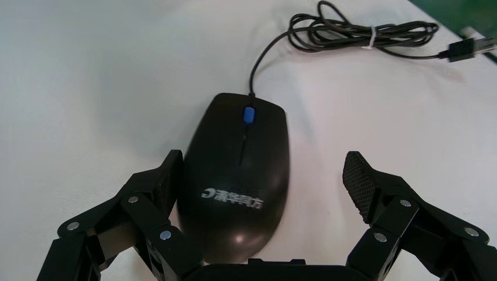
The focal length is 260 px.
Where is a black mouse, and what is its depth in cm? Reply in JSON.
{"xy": [232, 195], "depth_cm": 13.4}
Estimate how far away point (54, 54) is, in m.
0.189
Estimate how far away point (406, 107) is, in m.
0.239
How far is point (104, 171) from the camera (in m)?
0.160
